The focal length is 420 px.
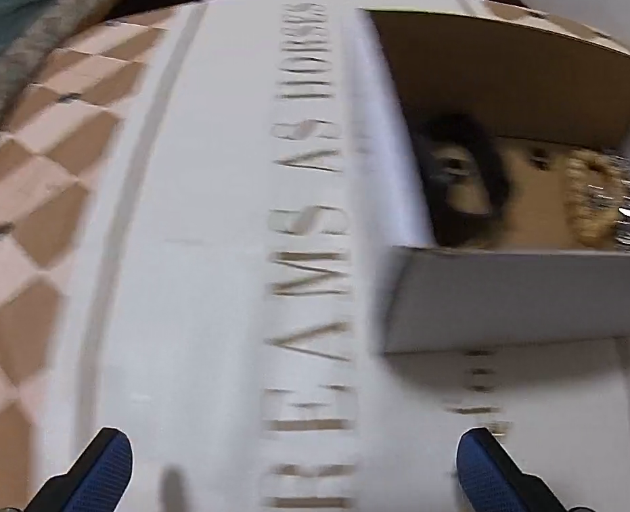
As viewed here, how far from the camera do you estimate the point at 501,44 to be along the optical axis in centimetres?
15.6

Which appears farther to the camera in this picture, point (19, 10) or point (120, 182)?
point (19, 10)

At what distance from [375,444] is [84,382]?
0.11 metres

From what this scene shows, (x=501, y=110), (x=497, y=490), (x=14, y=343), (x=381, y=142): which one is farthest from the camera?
(x=501, y=110)

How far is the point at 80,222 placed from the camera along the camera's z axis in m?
0.18

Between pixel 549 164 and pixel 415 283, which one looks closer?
pixel 415 283

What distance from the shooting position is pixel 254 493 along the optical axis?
11.9 cm

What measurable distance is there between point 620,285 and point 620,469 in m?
0.08

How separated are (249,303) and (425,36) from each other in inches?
5.28

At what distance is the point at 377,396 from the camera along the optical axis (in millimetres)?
136

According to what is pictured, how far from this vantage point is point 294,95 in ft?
0.73

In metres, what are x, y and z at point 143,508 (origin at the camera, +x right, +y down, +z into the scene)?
(-0.059, 0.086, 0.115)

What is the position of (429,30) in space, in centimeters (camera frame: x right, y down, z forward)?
(4.9, -9.7, 15.4)

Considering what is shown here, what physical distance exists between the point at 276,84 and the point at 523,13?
10.33 inches

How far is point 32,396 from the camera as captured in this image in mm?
136

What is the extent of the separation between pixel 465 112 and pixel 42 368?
0.743ft

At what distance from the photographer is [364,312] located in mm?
153

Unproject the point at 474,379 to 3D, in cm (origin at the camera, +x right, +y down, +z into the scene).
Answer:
(5.8, 4.3, 13.8)

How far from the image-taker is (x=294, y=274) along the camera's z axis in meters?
0.16

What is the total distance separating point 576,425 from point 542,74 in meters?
0.16

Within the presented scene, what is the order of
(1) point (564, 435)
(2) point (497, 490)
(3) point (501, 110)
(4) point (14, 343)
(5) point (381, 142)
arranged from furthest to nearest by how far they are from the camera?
1. (3) point (501, 110)
2. (4) point (14, 343)
3. (1) point (564, 435)
4. (5) point (381, 142)
5. (2) point (497, 490)

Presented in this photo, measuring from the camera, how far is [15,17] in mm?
329

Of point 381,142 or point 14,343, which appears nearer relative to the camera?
point 381,142
